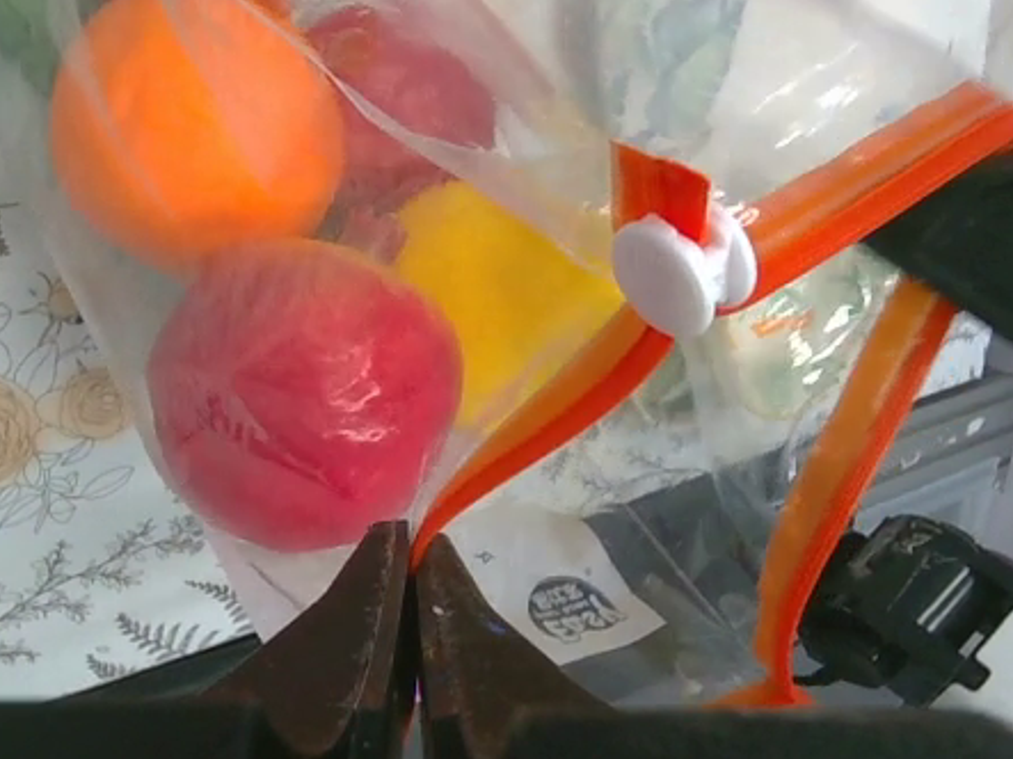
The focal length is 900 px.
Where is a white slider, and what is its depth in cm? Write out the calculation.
Location: (678, 280)
Endpoints: (627, 297), (746, 238)
Apparent size = √((746 - 627)² + (297 - 238)²) = 133 px
True size ≈ 1.9 cm
Distance from the camera = focal length × true size / apparent size = 900 × 1.9 / 133 = 12.9 cm
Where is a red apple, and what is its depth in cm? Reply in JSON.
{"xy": [302, 371], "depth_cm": 19.0}
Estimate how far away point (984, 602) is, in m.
0.423
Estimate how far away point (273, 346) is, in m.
0.191
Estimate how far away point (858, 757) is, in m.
0.032
